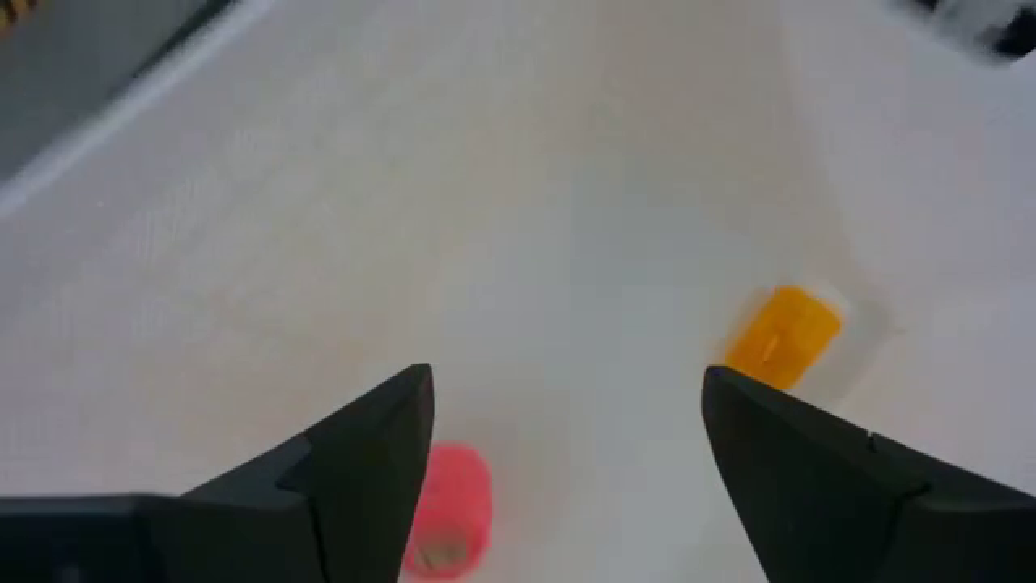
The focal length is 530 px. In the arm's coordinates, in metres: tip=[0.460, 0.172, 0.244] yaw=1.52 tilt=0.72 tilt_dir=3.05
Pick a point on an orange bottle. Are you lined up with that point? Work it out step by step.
Orange bottle: pixel (781, 334)
Where the gripper would land if lowered straight down: (529, 465)
Gap right in the picture ≈ 0.171 m
Gap up in the picture ≈ 0.083 m
Picture right, in the arm's axes = (cos(yaw), sin(yaw)) = (cos(1.52), sin(1.52)) = (0.051, 0.999)
Picture up, in the arm's axes = (-sin(yaw), cos(yaw)) = (-0.999, 0.051)
Move = gap right · picture right + gap up · picture up = 0.171 · (0.051, 0.999) + 0.083 · (-0.999, 0.051) = (-0.074, 0.175) m
New position = tip + move = (0.460, 0.172) + (-0.074, 0.175) = (0.386, 0.347) m
Distance to move = √((-0.074)² + 0.175²) = 0.190 m
Lined up (within 0.02 m)? 0.190 ≥ 0.02, so no
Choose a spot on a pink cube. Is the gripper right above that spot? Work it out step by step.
Pink cube: pixel (445, 506)
Where the gripper would land if lowered straight down: (529, 465)
Gap right in the picture ≈ -0.053 m
Gap up in the picture ≈ -0.025 m
Picture right, in the arm's axes = (cos(yaw), sin(yaw)) = (cos(1.52), sin(1.52)) = (0.051, 0.999)
Picture up, in the arm's axes = (-sin(yaw), cos(yaw)) = (-0.999, 0.051)
Move = gap right · picture right + gap up · picture up = -0.053 · (0.051, 0.999) + (-0.025) · (-0.999, 0.051) = (0.022, -0.054) m
New position = tip + move = (0.460, 0.172) + (0.022, -0.054) = (0.482, 0.118) m
Distance to move = √(0.022² + (-0.054)²) = 0.058 m
Lined up (within 0.02 m)? 0.058 ≥ 0.02, so no
